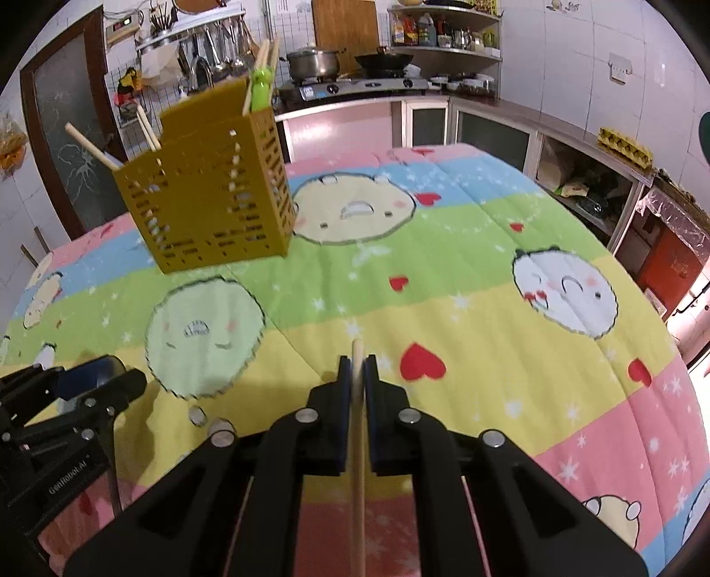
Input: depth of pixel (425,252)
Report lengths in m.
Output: About 0.212 metres.
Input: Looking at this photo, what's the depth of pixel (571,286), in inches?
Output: About 6.5 inches.
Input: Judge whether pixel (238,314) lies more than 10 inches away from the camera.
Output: No.
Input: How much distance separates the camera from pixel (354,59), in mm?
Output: About 1122 millimetres.
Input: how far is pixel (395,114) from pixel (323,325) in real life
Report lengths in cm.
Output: About 132.1 centimetres.
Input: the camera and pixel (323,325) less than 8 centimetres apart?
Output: No.
